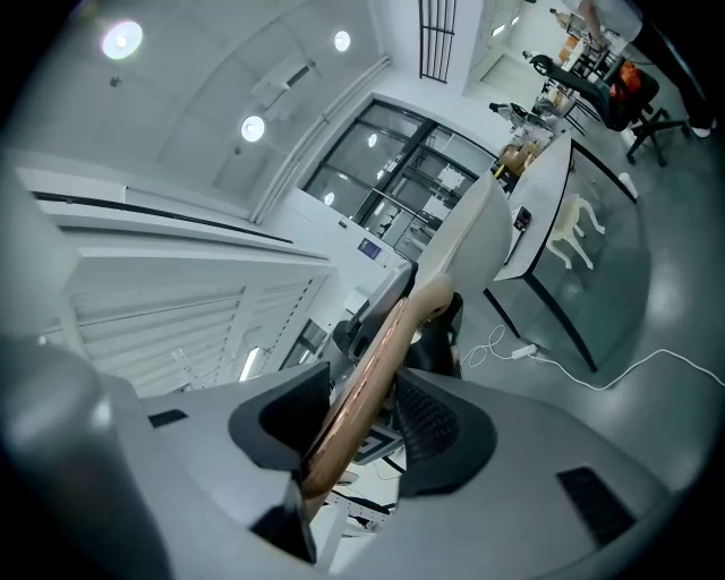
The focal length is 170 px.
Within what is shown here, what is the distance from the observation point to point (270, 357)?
12.980 ft

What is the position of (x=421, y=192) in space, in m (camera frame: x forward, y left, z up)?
(3.233, -1.225, 1.974)

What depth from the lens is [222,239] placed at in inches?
48.38

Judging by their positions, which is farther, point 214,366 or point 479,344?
point 214,366

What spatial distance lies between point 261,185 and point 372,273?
3.477 metres

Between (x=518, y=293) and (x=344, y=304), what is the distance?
2605 mm

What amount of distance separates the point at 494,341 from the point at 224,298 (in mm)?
2770

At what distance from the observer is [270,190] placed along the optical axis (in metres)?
3.218

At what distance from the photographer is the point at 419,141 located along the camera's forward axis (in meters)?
3.082

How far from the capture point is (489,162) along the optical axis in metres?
2.857

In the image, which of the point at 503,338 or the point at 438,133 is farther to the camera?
the point at 438,133

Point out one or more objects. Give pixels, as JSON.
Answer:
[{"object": "white cable", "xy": [665, 351]}, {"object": "wooden handle", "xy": [397, 325]}, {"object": "pale pan", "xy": [471, 227]}, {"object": "bench", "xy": [544, 192]}]

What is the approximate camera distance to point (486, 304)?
5.893ft

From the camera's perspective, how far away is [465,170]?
116.69 inches

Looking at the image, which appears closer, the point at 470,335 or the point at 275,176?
the point at 470,335

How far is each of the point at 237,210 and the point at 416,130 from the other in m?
4.409

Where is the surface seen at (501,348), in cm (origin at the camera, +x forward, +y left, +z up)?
(112.0, -110.9, -50.0)

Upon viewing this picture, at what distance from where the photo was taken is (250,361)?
2278 millimetres
